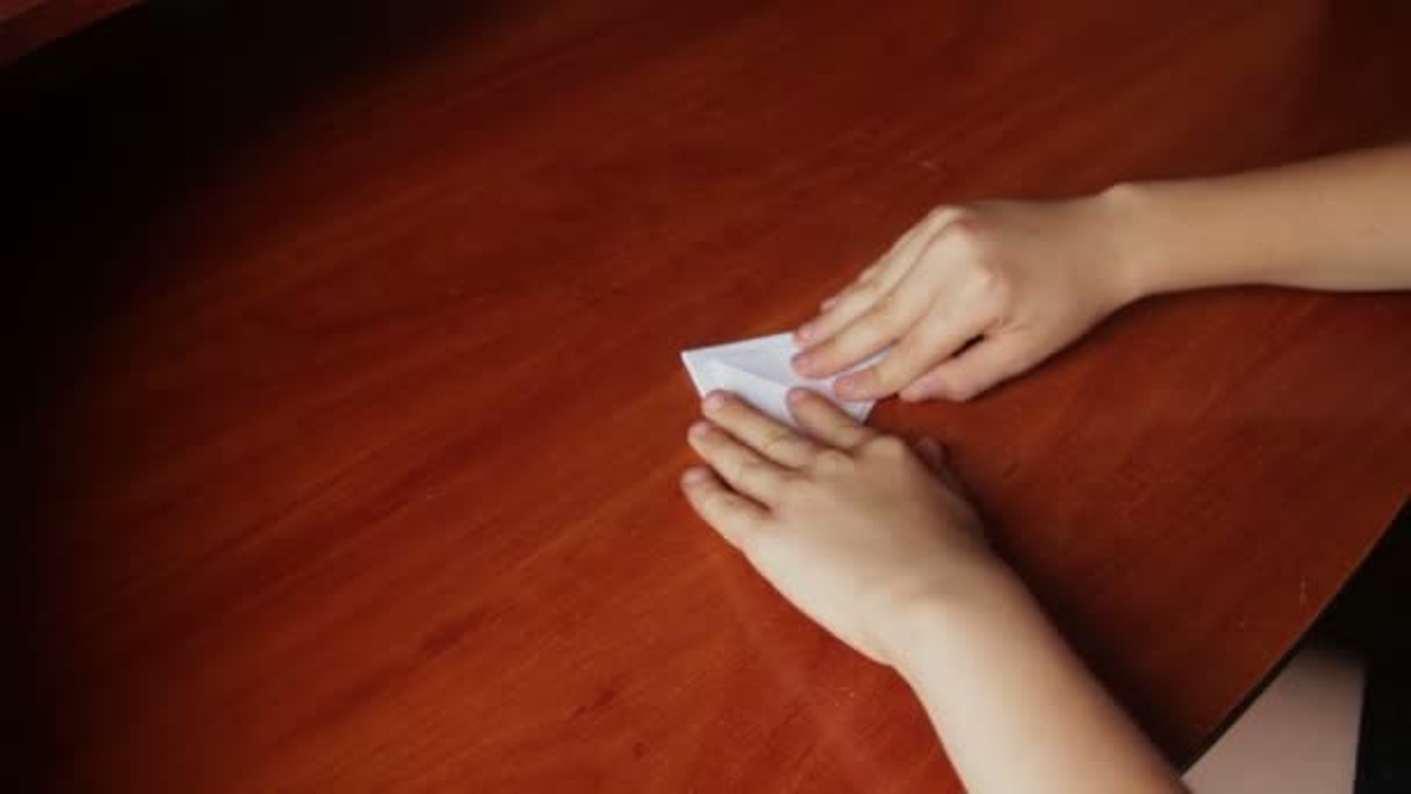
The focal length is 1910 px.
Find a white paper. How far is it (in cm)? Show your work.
Pixel: (764, 374)
Endpoints: (681, 358), (871, 402)
Size in the image = √((871 - 681)² + (402 - 358)²) = 195 px
Actual size ≈ 8.5 cm
Distance = focal length · actual size / size in the image = 1910 · 8.5 / 195 = 83.3 cm
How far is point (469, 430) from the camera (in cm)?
81.2
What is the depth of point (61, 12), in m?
0.770
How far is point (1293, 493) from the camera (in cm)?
78.4
